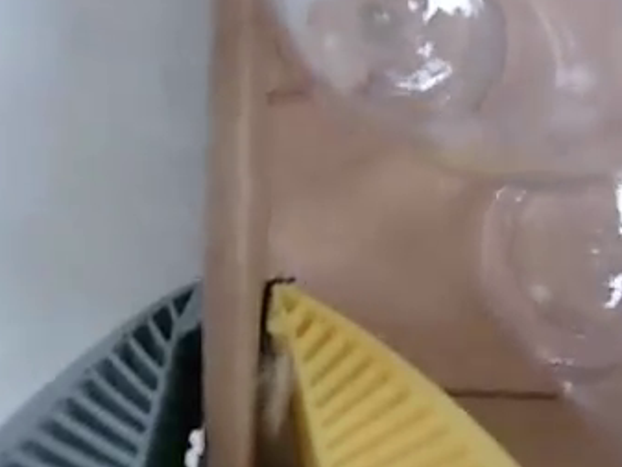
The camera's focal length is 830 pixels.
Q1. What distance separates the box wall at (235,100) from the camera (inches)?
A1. Around 4.3 inches.

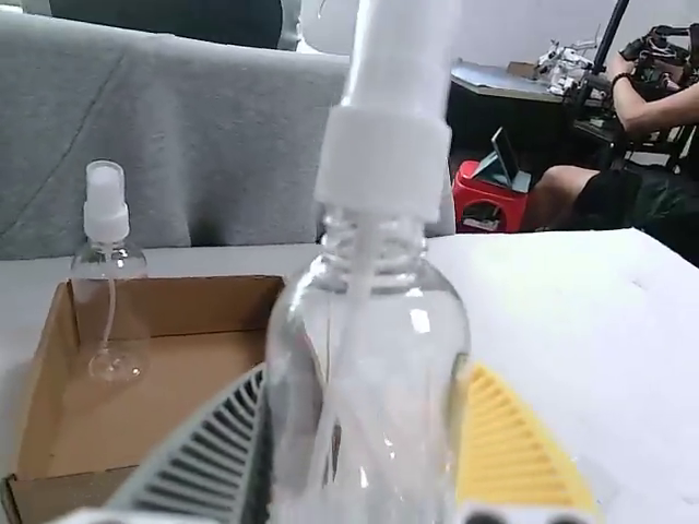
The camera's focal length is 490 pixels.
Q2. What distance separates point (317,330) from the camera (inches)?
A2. Around 3.5 inches.

